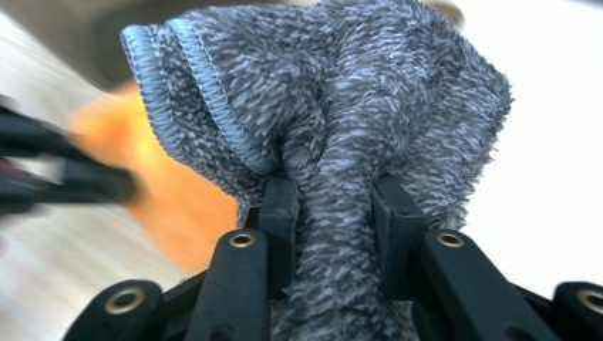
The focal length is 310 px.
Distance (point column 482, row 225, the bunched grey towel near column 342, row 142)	0.190 meters
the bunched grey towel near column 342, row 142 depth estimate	0.088 meters
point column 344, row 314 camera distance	0.072 meters
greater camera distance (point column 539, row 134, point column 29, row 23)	point column 539, row 134
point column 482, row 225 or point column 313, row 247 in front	point column 313, row 247
